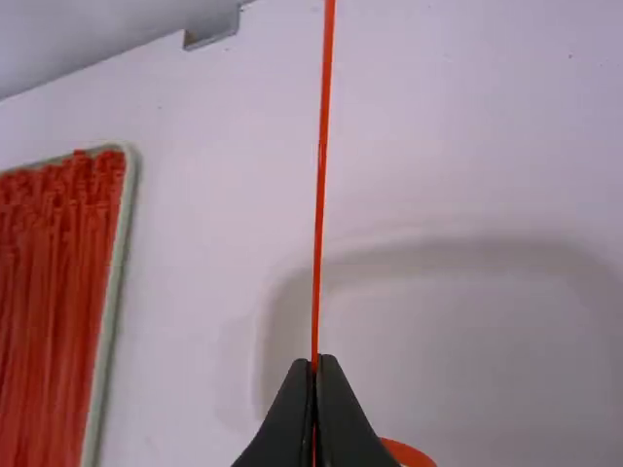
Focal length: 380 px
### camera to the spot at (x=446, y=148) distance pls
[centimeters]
Estimated at 24.2 cm.

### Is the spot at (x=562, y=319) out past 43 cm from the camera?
No

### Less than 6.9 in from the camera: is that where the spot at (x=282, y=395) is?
Yes

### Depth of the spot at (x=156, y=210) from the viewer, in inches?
Roughly 13.1 in from the viewpoint.

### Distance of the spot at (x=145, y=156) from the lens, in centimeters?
Depth: 35.7 cm.

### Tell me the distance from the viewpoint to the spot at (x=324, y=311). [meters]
0.246 m.

